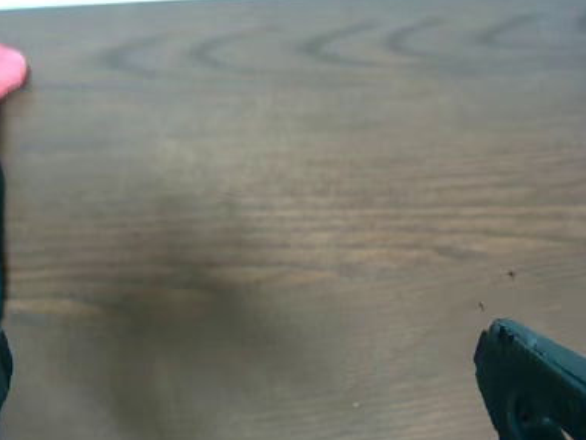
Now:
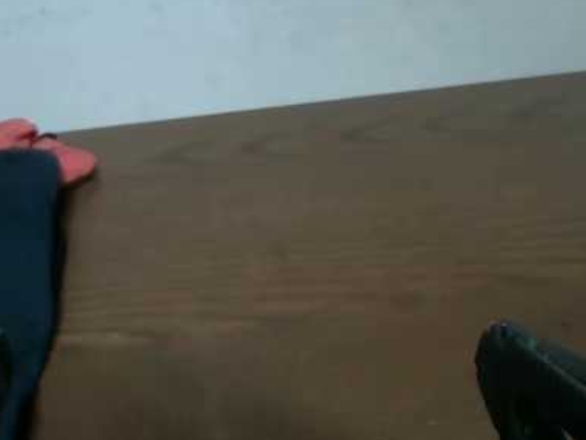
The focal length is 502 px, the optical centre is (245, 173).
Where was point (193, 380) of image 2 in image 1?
[146, 356]
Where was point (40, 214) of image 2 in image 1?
out of view
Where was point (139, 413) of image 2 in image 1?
[96, 391]
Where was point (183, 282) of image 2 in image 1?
[133, 239]
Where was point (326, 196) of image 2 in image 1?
[281, 133]
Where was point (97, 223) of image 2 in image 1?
[35, 154]
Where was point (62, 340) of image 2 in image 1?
[11, 306]
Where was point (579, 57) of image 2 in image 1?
out of view
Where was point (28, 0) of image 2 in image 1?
out of view
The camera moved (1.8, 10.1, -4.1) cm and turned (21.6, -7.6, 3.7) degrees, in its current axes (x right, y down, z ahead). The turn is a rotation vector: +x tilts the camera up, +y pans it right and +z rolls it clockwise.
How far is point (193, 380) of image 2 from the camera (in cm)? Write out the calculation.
Match in image 1: (146, 356)
Lens distortion: small
Corrected for the turn = (146, 356) rotated by (-21.6, 7.6, -3.7) degrees = (220, 619)
Shift in y = 619 − 380 = 239 px
Pixels from centre = 619 − 173 = 446 px
Depth = (focal length × move down − pixels from centre × move ahead) ÷ shift = (502 × 10.1 − 446 × (-4.1)) ÷ 239 = (5070.2 − (-1828.6)) ÷ 239 = 6898.8 ÷ 239 = 28.9 cm
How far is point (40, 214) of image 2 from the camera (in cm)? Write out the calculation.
Match in image 1: out of view, so can't triangulate
Depth by eye ≈ 38.7 cm
